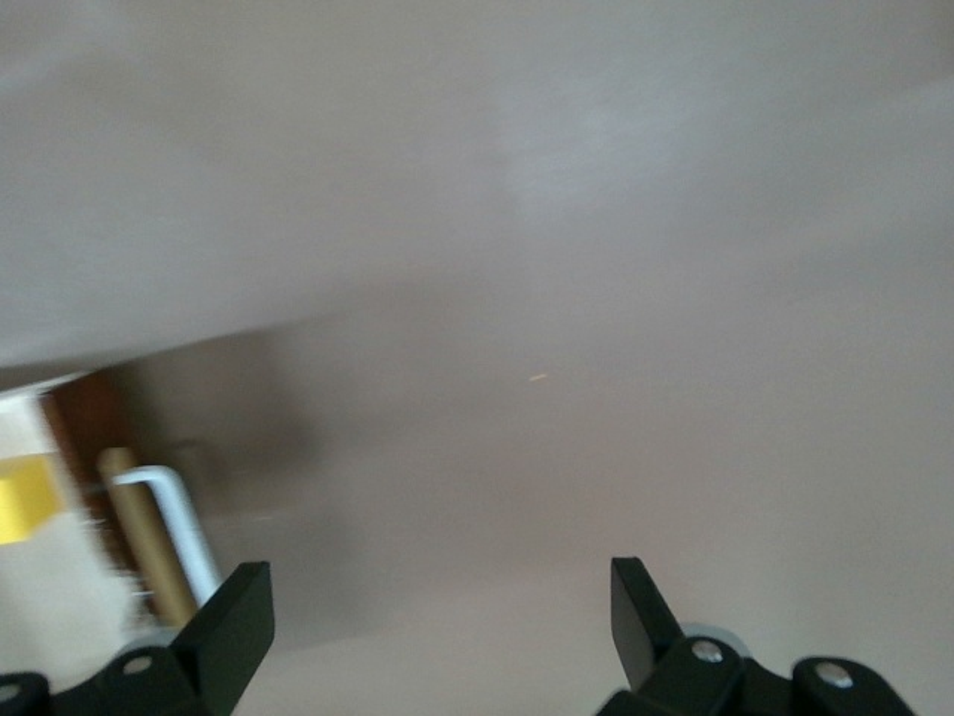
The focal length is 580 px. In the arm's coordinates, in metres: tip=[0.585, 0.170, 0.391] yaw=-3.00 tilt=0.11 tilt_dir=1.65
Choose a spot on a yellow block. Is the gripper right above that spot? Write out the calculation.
Yellow block: pixel (32, 500)
Going straight down, the gripper lands at: (468, 327)
Error right in the image: about -0.328 m
Error up in the image: about -0.105 m
Image right, in the arm's axes = (cos(yaw), sin(yaw)) = (cos(-3.00), sin(-3.00)) = (-0.990, -0.141)
Image up, in the arm's axes = (-sin(yaw), cos(yaw)) = (0.141, -0.990)
Move = error right * image right + error up * image up = -0.328 * (-0.990, -0.141) + (-0.105) * (0.141, -0.990) = (0.310, 0.150) m
Goal = tip + move = (0.585, 0.170) + (0.310, 0.150) = (0.895, 0.320) m
Length of the move = sqrt(0.310^2 + 0.150^2) = 0.344 m
Lined up (within 0.02 m)? 0.344 >= 0.02, so no
